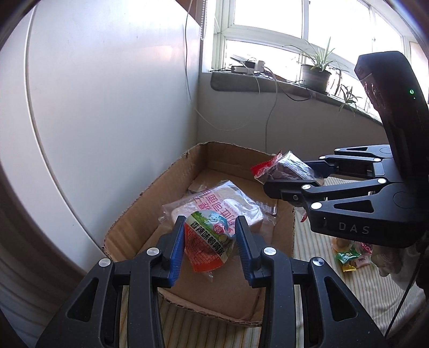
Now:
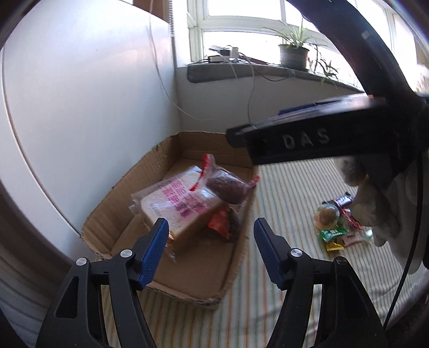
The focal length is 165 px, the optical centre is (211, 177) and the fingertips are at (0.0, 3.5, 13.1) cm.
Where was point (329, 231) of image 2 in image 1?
[345, 254]
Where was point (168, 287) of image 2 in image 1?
[199, 306]
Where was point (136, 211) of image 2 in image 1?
[166, 224]
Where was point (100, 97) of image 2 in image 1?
[133, 90]
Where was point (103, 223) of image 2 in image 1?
[126, 233]
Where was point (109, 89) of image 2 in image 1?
[143, 83]
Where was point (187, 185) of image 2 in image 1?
[222, 200]
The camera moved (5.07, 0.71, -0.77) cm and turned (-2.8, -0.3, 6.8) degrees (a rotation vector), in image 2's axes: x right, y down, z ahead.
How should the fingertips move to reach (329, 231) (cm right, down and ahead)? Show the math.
Same point in image 1: (345, 254)
Lens distortion: too large to triangulate
Depth by eye ≈ 17.7 cm
Right of the camera ≈ 16.3 cm
Down from the camera ≈ 7.5 cm
Offset = (right, down, depth) - fingertips = (16.3, 7.5, 17.7) - (0.0, 3.5, 13.1) = (16.3, 4.0, 4.6) cm
Between the fingers? no
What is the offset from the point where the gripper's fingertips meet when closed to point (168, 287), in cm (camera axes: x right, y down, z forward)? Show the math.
Same point in image 1: (199, 306)
Lens distortion: too large to triangulate
Depth by eye ≈ 14.7 cm
Right of the camera ≈ -4.7 cm
Down from the camera ≈ 12.0 cm
Offset = (right, down, depth) - fingertips = (-4.7, 12.0, 14.7) - (0.0, 3.5, 13.1) = (-4.7, 8.5, 1.6) cm
Between the fingers? no
